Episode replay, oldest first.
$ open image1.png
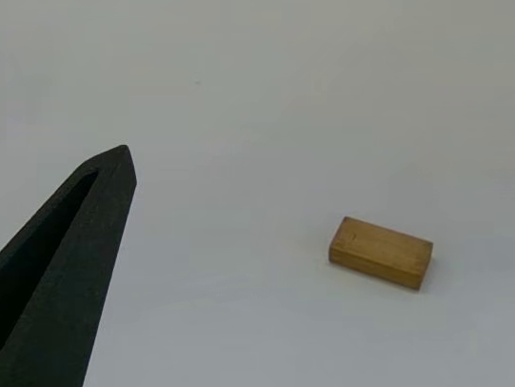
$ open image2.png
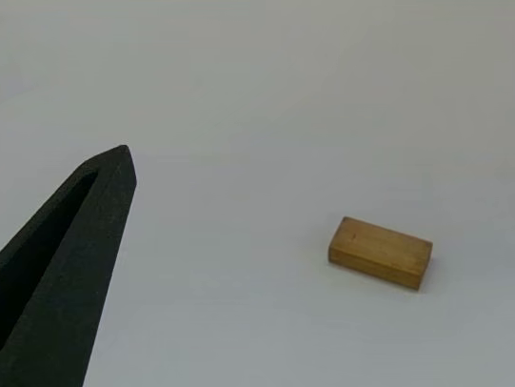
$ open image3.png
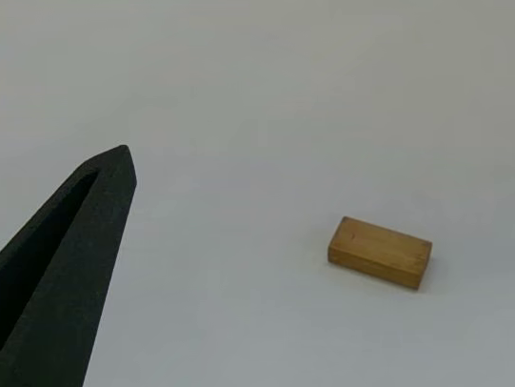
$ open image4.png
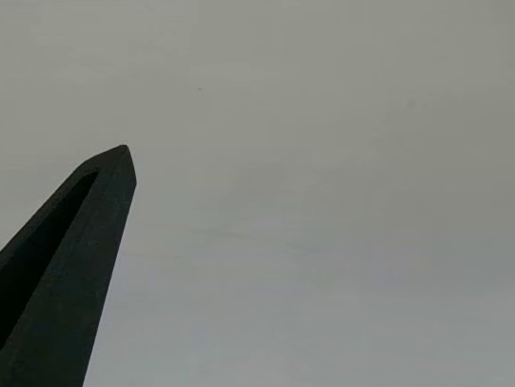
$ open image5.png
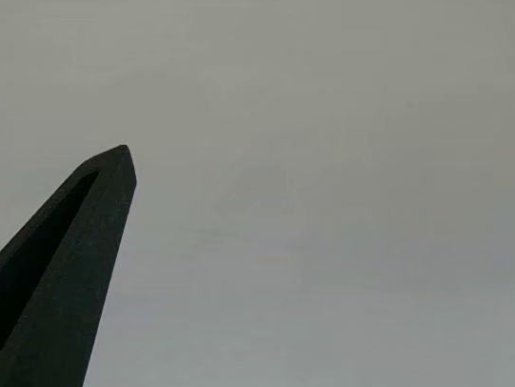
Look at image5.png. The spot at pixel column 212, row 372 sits thirty-four centimetres from the camera.
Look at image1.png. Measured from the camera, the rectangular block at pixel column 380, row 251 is thirty-five centimetres away.
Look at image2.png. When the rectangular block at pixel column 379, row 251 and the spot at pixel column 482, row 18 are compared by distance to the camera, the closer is the rectangular block at pixel column 379, row 251.
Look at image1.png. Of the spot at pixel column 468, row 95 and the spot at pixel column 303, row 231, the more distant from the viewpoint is the spot at pixel column 468, row 95.
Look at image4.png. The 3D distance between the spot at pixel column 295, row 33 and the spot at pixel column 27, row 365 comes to fifty-four centimetres.
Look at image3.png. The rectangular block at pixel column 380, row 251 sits thirty-five centimetres from the camera.
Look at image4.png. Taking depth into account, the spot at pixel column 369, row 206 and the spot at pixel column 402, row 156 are six centimetres apart.
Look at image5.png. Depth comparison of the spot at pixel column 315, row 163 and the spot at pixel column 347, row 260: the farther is the spot at pixel column 315, row 163.
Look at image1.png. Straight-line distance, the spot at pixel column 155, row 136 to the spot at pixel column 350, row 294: twenty centimetres.
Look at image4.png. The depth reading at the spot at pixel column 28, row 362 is eight centimetres.
